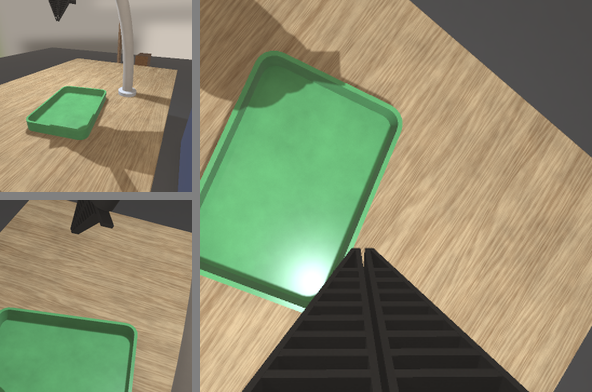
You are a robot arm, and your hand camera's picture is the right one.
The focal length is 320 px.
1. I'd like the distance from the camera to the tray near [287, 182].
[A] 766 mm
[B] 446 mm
[B] 446 mm
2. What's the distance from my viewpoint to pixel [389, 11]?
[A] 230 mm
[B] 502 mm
[B] 502 mm
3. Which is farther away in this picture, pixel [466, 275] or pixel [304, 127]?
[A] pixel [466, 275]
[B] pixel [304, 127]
[A] pixel [466, 275]
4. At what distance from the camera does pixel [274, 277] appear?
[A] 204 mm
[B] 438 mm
[B] 438 mm
